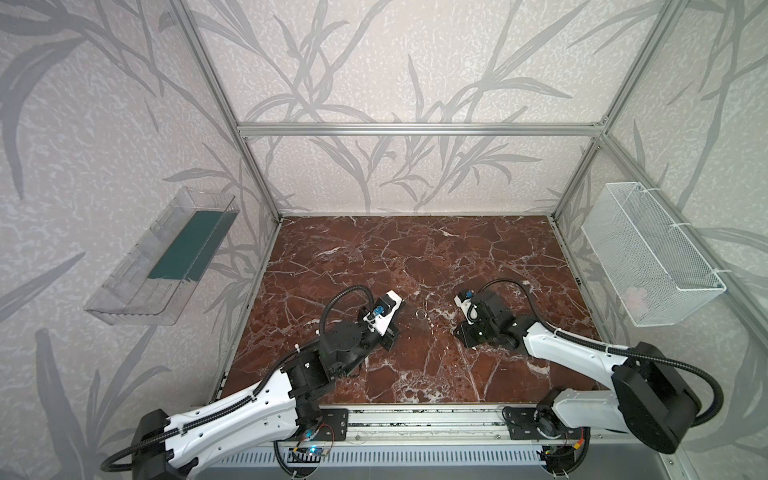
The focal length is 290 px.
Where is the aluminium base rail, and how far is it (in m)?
(369, 426), 0.767 m
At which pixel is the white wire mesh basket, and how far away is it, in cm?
(667, 287), 62.0 cm
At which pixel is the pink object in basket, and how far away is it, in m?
(634, 294), 0.752 m
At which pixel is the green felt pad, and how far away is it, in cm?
(195, 246), 65.5 cm
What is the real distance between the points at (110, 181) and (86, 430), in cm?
45.9
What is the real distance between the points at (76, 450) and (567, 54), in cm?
139.3
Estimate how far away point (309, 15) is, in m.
0.746
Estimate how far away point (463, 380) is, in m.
0.829
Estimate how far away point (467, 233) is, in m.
1.183
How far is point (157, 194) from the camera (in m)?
0.681
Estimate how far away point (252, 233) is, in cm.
110.8
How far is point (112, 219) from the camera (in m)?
0.574
